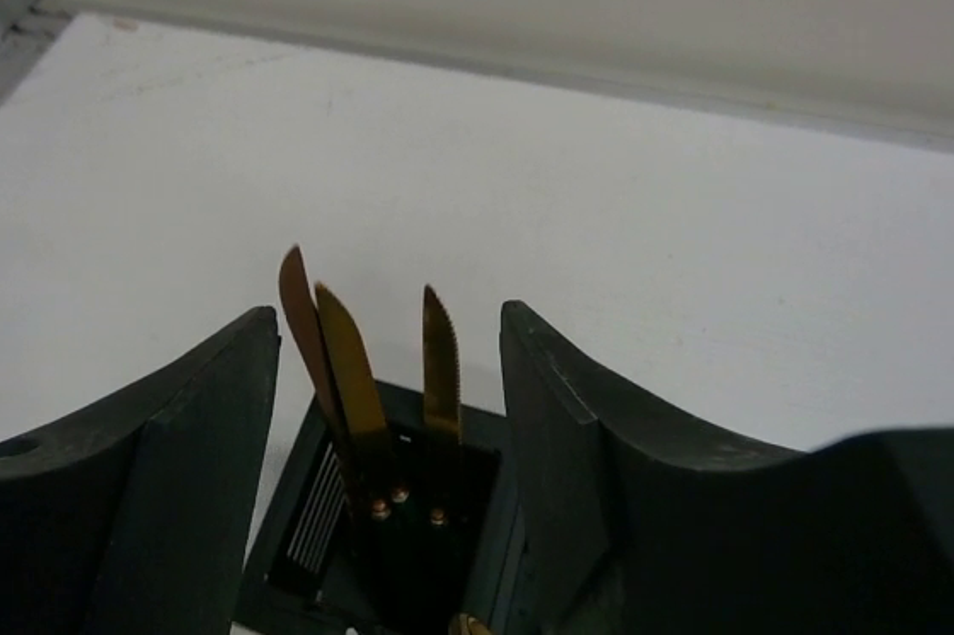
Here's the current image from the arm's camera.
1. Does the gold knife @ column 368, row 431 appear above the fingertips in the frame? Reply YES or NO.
NO
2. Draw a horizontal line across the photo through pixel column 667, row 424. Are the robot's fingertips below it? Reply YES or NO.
NO
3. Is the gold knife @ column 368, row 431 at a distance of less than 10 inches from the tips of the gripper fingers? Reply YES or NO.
YES
